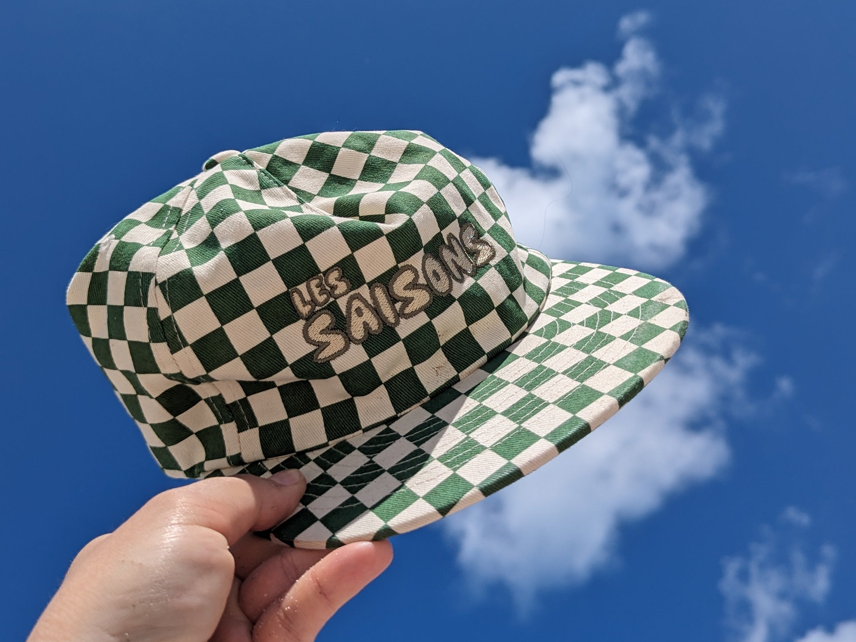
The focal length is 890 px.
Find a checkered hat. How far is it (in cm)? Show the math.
Pixel: (360, 332)
Opposite edges: (69, 294), (664, 362)
Span in the image = √((664 − 69)² + (362 − 294)²) = 599 px
True span ≈ 24.0 cm
Distance = focal length × true span ÷ span in the image = 890 × 24.0 ÷ 599 = 35.7 cm
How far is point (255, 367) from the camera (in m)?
0.345
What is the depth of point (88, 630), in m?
0.301
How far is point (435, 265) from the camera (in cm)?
36.3
